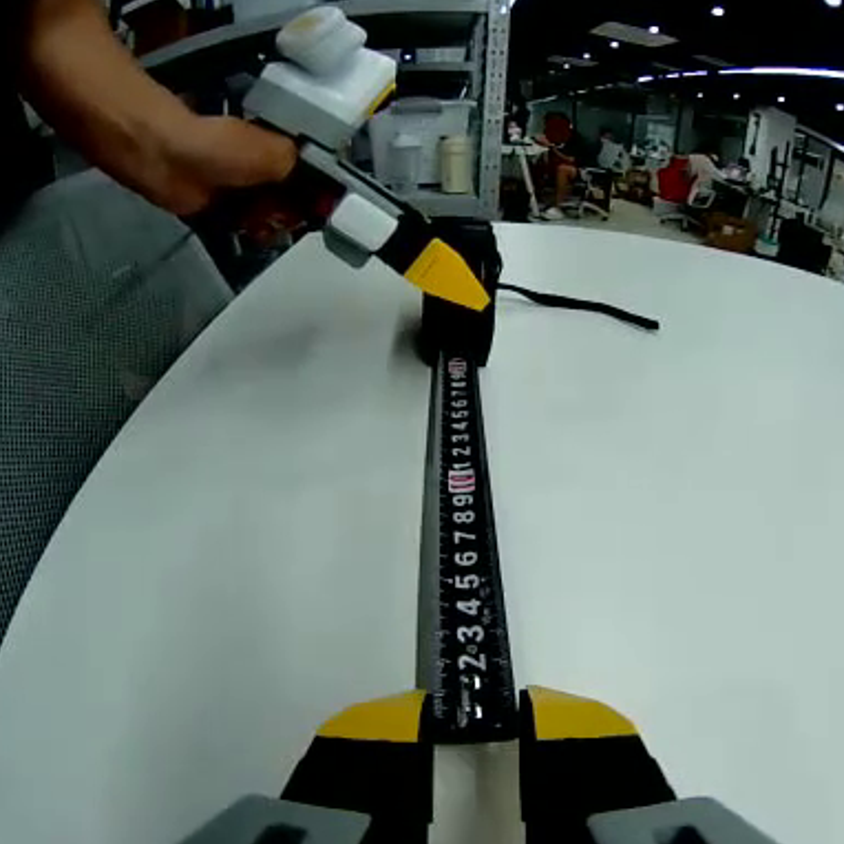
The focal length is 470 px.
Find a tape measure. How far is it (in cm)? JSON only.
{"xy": [471, 674], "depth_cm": 12.2}
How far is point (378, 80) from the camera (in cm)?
17.4
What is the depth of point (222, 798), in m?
0.099
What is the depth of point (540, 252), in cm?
49.6
